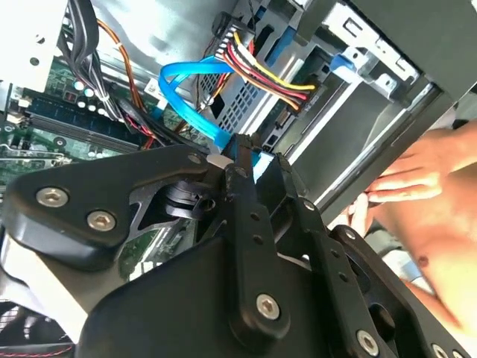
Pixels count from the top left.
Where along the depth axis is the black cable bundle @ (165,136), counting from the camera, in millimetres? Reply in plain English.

About 256 mm.

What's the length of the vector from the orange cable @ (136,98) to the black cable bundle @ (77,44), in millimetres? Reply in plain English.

92 mm

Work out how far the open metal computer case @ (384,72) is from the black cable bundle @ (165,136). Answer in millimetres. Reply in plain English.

Roughly 173 mm in a straight line.

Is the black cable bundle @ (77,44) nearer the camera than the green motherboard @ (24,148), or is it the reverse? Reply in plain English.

The black cable bundle.

